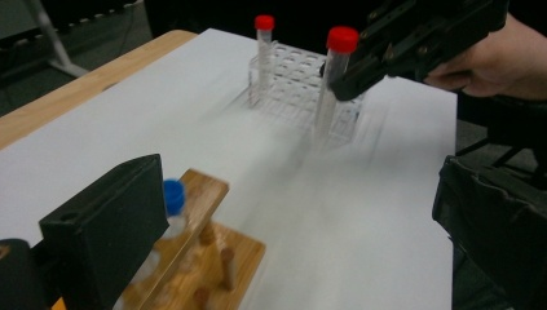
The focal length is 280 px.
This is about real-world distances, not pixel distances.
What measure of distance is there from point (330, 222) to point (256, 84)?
210mm

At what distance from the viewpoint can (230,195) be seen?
1.000 ft

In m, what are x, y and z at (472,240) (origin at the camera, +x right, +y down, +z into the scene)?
(0.052, 0.023, 0.073)

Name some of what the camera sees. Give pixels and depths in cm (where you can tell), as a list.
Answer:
- blue-capped tube [172, 196]: 15.5 cm
- clear plastic rack [290, 74]

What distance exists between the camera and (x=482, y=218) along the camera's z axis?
6.9cm

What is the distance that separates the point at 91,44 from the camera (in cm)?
179.5

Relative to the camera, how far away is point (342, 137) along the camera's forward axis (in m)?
0.382

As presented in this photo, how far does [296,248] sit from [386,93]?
321mm

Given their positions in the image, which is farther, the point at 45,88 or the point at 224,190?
the point at 45,88

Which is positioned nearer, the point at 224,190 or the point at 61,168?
the point at 224,190

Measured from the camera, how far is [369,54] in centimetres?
21.4

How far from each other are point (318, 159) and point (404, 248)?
136mm

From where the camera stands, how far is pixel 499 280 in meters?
0.067

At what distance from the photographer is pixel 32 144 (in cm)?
33.9

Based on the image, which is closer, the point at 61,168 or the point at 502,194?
the point at 502,194

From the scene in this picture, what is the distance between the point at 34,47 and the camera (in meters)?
1.724

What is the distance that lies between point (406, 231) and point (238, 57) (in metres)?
0.406

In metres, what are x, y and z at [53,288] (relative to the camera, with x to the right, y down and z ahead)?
(-0.044, 0.027, 0.056)
